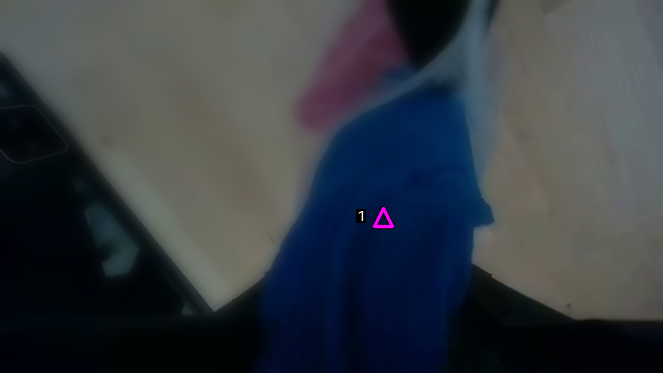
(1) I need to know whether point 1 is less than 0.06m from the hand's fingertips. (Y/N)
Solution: Y
